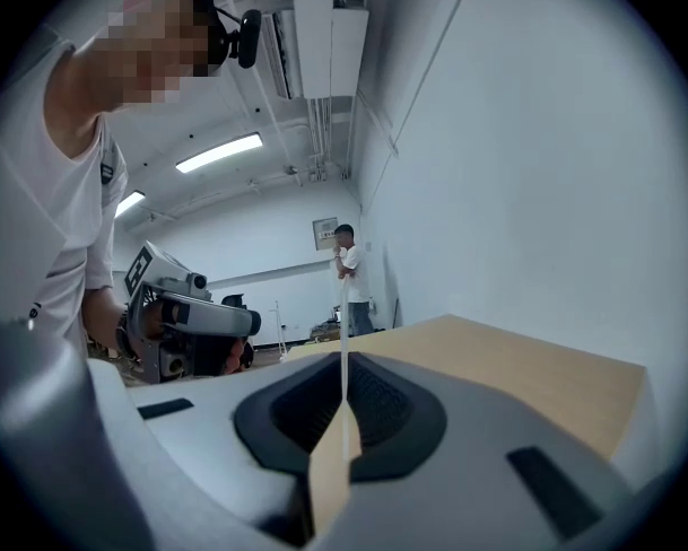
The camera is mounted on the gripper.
The spot at (258,279) has a depth from the camera of 9.6 ft.
The spot at (353,174) has a depth from the camera of 8.9 ft.
The spot at (395,237) has a depth from the camera of 5.3 ft.
The spot at (411,277) has a depth from the camera of 4.7 ft.
The spot at (227,246) has a depth from the camera of 9.3 ft.
